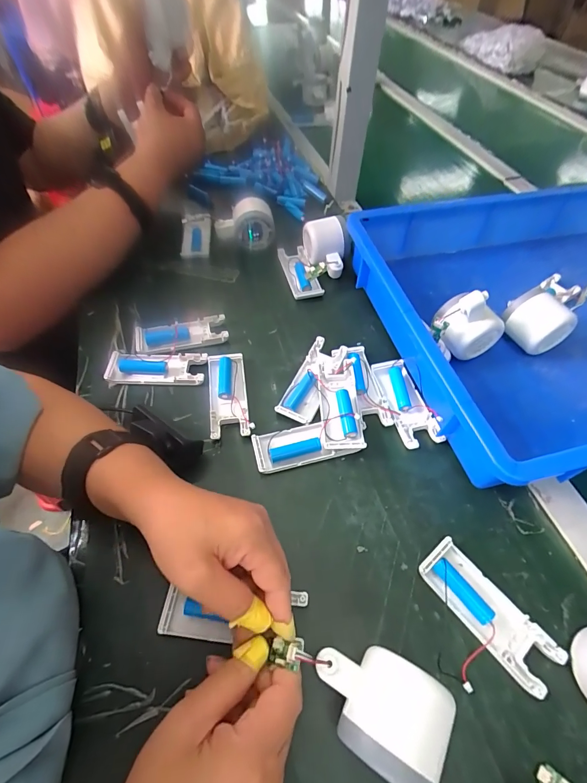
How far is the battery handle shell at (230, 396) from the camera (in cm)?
38.4
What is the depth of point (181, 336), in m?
0.423
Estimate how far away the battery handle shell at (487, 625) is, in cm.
27.6
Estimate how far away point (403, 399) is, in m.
0.373
